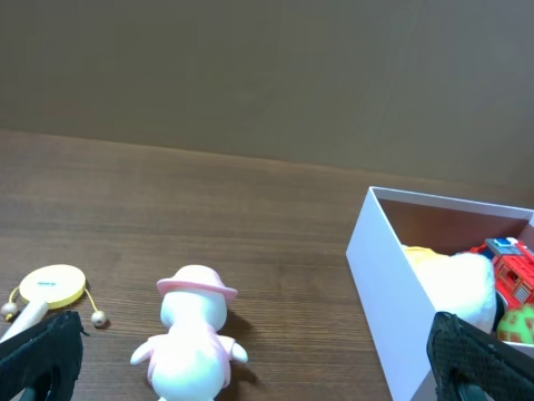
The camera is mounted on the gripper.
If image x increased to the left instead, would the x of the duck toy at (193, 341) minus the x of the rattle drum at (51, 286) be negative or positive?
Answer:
negative
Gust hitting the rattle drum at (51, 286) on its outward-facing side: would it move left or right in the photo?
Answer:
right
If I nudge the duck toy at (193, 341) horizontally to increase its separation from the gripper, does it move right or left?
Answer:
left
